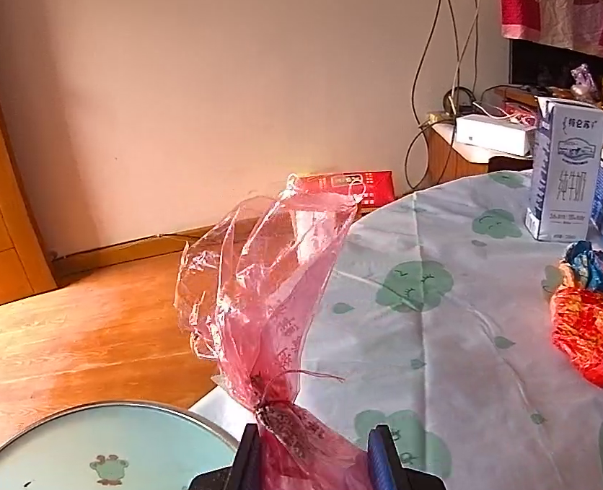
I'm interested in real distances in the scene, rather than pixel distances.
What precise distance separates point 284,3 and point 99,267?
4.303 feet

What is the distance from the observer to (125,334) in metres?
1.374

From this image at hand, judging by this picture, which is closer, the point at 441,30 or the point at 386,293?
the point at 386,293

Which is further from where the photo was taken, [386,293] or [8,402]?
[8,402]

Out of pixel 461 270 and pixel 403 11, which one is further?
pixel 403 11

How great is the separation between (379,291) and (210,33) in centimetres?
149.3

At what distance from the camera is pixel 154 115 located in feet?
5.232

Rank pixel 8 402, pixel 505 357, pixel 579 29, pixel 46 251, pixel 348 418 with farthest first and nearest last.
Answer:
pixel 46 251, pixel 579 29, pixel 8 402, pixel 505 357, pixel 348 418

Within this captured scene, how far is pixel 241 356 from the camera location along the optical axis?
0.118 meters

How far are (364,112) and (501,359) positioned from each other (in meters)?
1.577

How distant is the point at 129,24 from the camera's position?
1.422 m

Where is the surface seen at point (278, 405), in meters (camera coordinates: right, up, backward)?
(-0.007, -0.044, -0.117)

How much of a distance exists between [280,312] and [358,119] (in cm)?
169.0

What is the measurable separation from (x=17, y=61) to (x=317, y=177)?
1.289m

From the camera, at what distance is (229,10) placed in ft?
4.800

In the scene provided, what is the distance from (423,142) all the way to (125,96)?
1187 millimetres

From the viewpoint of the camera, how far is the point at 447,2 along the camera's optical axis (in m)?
1.509

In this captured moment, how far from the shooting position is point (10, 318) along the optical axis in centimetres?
155.6

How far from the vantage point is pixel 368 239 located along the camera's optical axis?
380 mm

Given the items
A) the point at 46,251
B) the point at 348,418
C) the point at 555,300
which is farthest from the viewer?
the point at 46,251

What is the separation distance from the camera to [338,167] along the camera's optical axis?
179.2 centimetres

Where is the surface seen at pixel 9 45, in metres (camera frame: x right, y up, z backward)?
(-1.113, 0.838, -1.334)

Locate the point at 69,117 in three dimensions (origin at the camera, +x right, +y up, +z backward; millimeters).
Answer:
(-892, 534, -1526)
